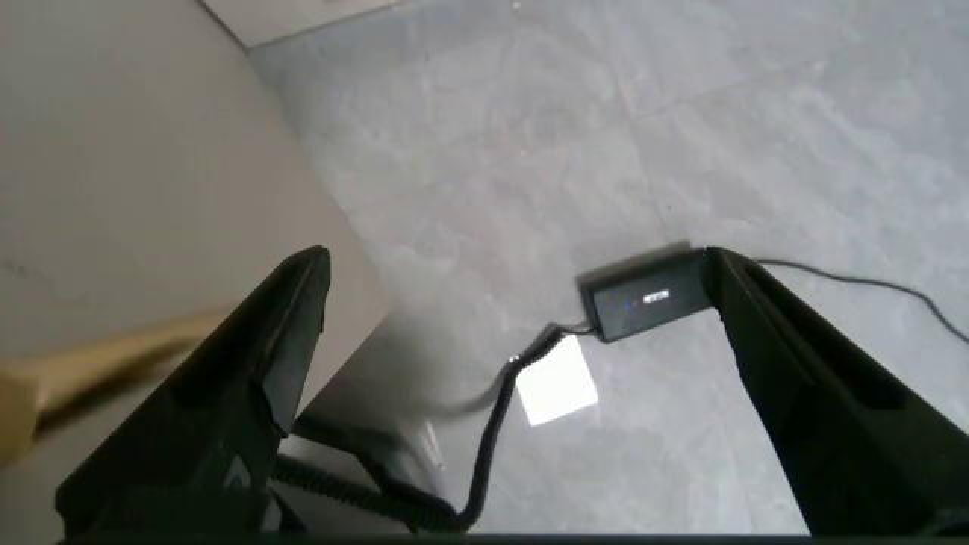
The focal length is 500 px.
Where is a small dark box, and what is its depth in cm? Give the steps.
Location: (641, 295)
Edge pixels: (639, 263), (657, 324)
Apparent size = sqrt((657 - 639)^2 + (324 - 263)^2) = 64 px
Physical size: about 9.9 cm
Depth = focal length * physical size / apparent size = 500 * 9.9 / 64 = 77.3 cm
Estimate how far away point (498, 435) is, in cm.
80.3
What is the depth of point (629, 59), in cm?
76.6
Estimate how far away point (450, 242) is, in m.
0.763
